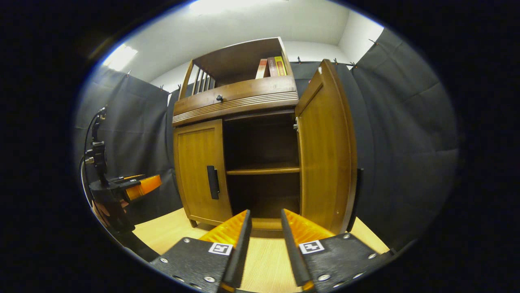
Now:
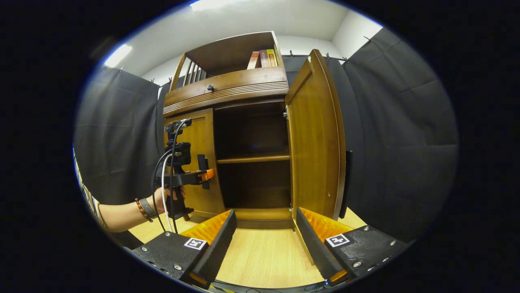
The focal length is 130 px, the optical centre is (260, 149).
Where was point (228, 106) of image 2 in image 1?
[238, 117]
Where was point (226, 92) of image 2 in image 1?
[236, 103]
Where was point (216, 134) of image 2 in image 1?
[226, 145]
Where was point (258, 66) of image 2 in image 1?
[267, 75]
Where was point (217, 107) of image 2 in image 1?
[227, 118]
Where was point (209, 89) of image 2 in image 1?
[218, 99]
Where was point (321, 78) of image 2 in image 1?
[333, 91]
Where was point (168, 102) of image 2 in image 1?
[177, 111]
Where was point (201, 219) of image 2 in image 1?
[208, 226]
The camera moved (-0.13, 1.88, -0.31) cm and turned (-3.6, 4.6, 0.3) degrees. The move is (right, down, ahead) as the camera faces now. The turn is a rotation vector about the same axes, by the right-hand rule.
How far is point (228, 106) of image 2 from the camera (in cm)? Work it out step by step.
Match in image 1: (238, 117)
Lens distortion: too large to triangulate
Depth by eye: about 46.0 cm
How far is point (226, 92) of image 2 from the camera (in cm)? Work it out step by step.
Match in image 1: (236, 103)
Lens distortion: too large to triangulate
Depth by eye: about 44.2 cm
